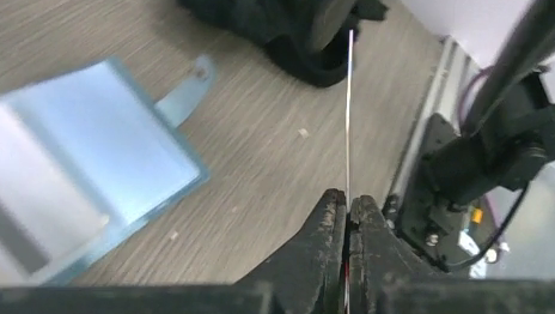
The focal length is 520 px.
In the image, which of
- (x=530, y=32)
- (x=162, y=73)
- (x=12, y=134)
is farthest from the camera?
(x=162, y=73)

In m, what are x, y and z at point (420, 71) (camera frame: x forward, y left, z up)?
(0.634, -0.181, 0.108)

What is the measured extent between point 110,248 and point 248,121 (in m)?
0.154

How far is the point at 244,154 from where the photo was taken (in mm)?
393

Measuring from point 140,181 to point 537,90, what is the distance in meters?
0.319

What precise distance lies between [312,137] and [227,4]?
13.2 cm

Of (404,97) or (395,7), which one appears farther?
(395,7)

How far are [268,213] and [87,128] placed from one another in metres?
0.132

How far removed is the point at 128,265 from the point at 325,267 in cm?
23.5

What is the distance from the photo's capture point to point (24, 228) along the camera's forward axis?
268 mm

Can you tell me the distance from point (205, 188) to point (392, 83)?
0.301 metres

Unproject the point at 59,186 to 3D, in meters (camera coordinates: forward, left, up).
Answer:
(0.290, 0.113, -0.015)

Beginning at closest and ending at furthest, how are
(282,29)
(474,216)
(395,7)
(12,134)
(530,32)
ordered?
(530,32) → (12,134) → (282,29) → (474,216) → (395,7)

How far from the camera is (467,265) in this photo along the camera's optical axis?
436 millimetres

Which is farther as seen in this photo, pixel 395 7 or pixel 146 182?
pixel 395 7

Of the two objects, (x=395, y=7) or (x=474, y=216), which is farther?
(x=395, y=7)

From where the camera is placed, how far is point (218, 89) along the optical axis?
1.348ft

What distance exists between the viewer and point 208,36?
0.433m

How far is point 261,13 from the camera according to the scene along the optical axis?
397mm

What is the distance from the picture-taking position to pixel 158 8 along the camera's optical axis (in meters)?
0.414

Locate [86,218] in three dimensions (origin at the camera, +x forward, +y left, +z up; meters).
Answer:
(0.288, 0.098, -0.032)

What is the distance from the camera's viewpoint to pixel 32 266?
0.860 ft

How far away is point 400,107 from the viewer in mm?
560
